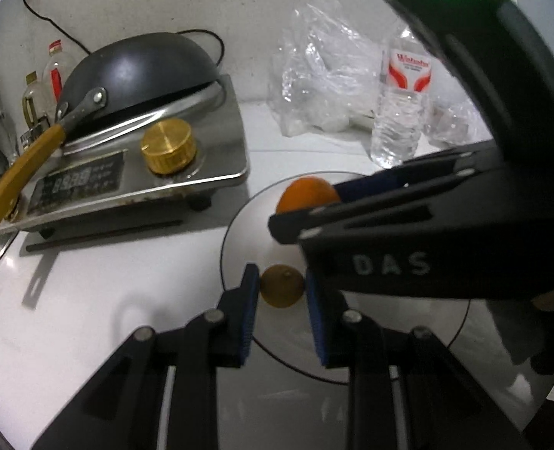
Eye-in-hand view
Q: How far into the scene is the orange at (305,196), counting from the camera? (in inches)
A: 5
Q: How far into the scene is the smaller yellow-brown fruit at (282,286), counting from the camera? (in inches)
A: 5
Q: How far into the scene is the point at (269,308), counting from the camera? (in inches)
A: 5
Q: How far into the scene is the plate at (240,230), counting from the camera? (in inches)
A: 7
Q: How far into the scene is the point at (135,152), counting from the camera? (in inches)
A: 6
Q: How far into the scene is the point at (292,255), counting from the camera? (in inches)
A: 7
